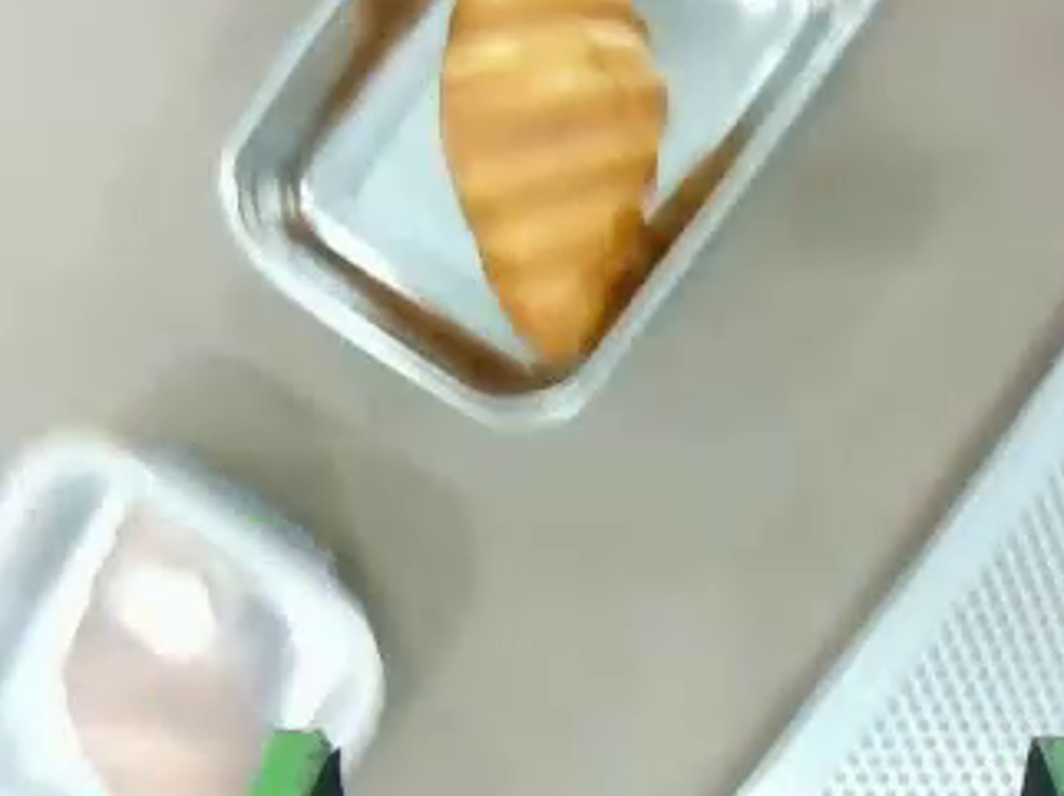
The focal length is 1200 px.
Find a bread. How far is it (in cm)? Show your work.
Pixel: (556, 107)
Edge pixels: (444, 125), (662, 125)
Span in the image = 662 - 444 = 218 px
Physical span: about 6.4 cm
Depth = focal length * physical span / span in the image = 1200 * 6.4 / 218 = 35.2 cm
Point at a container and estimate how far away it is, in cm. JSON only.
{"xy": [114, 553], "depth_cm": 37.8}
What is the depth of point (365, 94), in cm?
36.7
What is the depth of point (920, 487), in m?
0.410
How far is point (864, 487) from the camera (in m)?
0.408
